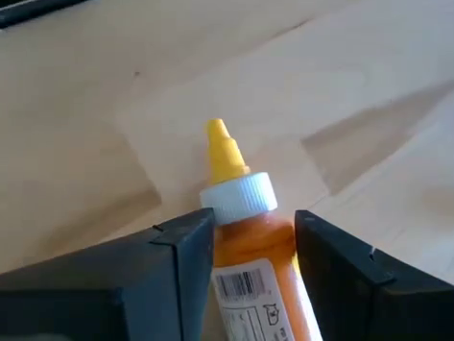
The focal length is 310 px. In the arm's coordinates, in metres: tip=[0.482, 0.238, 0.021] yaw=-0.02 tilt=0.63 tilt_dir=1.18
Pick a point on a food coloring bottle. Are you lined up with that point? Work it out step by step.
Food coloring bottle: pixel (250, 259)
Going straight down, the gripper lands at: (257, 222)
Offset right in the image ≈ -0.005 m
Offset up in the image ≈ -0.012 m
Image right, in the arm's axes = (cos(yaw), sin(yaw)) = (cos(-0.02), sin(-0.02)) = (1.000, -0.020)
Image up, in the arm's axes = (-sin(yaw), cos(yaw)) = (0.020, 1.000)
Move = offset right × image right + offset up × image up = -0.005 × (1.000, -0.020) + (-0.012) × (0.020, 1.000) = (-0.005, -0.012) m
New position = tip + move = (0.482, 0.238) + (-0.005, -0.012) = (0.477, 0.226) m
Length of the move = √((-0.005)² + (-0.012)²) = 0.013 m
Lined up (within 0.02 m)? 0.013 < 0.02, so yes
